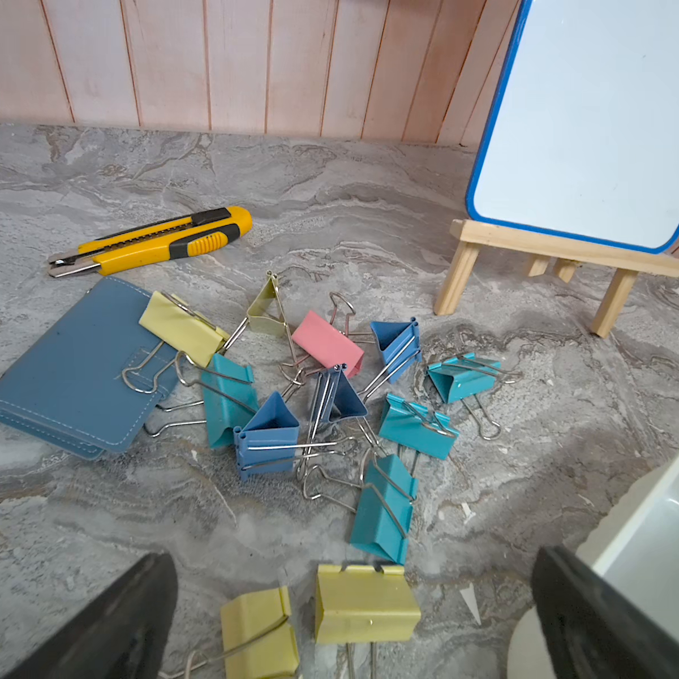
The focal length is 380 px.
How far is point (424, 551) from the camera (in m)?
0.232
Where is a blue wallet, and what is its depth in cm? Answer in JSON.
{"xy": [60, 394], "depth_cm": 20.8}
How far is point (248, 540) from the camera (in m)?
0.211
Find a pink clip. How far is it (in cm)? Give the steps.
Position in the image: (321, 340)
Edge pixels: (300, 324), (359, 370)
Apparent size = √((359 - 300)² + (370 - 324)²) = 75 px
True size ≈ 5.3 cm
Distance from the camera = focal length × true size / apparent size = 380 × 5.3 / 75 = 26.9 cm
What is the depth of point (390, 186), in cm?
45.6
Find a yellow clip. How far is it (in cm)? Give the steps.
Position in the image: (366, 604)
Edge pixels: (317, 604), (417, 604)
Apparent size = 417 - 317 = 100 px
True size ≈ 5.2 cm
Distance from the camera = focal length × true size / apparent size = 380 × 5.2 / 100 = 19.8 cm
